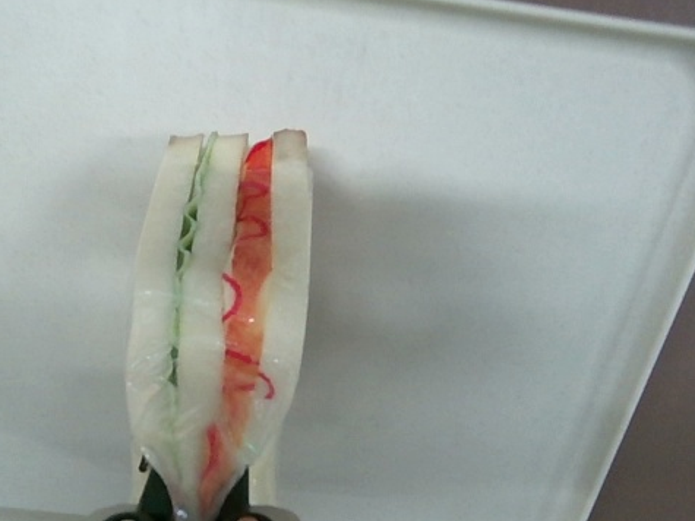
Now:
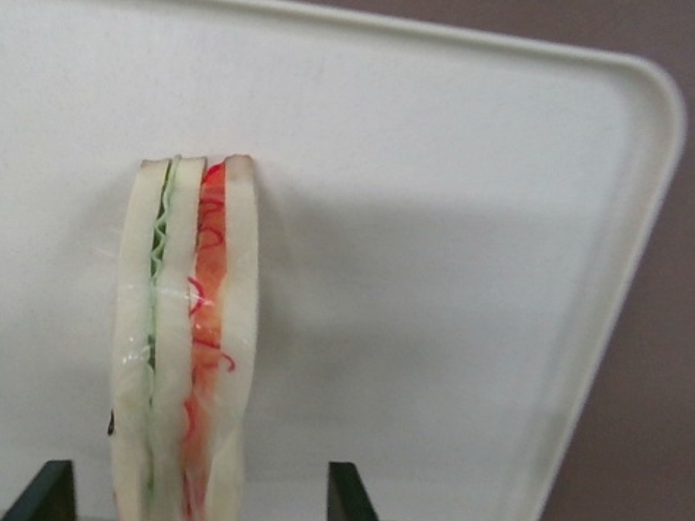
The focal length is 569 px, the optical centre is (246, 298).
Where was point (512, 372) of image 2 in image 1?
[561, 371]
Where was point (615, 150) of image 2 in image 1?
[681, 133]
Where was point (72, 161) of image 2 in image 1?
[99, 148]
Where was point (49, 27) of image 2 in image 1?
[76, 4]
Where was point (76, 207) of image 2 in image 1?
[103, 196]
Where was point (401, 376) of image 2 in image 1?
[442, 375]
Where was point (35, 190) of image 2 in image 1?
[61, 179]
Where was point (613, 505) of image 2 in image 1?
[665, 512]
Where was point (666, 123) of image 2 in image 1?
out of view
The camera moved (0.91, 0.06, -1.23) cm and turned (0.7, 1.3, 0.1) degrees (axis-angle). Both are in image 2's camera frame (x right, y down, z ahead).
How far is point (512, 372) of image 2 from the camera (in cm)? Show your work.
Same point in image 1: (561, 371)
Lens distortion: small
With the camera's turn undone = (561, 371) rotated by (-0.7, -1.3, -0.1) degrees = (545, 377)
Shift in x = 545 - 512 = 33 px
Pixels from centre = 545 - 246 = 299 px
Depth = (focal length * move right - pixels from centre * move ahead) / shift = (569 * 0.91 - 299 * (-1.23)) / 33 = (517.79 - (-367.77)) / 33 = 885.56 / 33 = 26.8 cm
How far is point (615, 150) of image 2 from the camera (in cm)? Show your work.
Same point in image 1: (681, 133)
Lens distortion: small
With the camera's turn undone = (681, 133) rotated by (-0.7, -1.3, -0.1) degrees = (659, 142)
Shift in x = 659 - 615 = 44 px
Pixels from centre = 659 - 246 = 413 px
Depth = (focal length * move right - pixels from centre * move ahead) / shift = (569 * 0.91 - 413 * (-1.23)) / 44 = (517.79 - (-507.99)) / 44 = 1025.78 / 44 = 23.3 cm
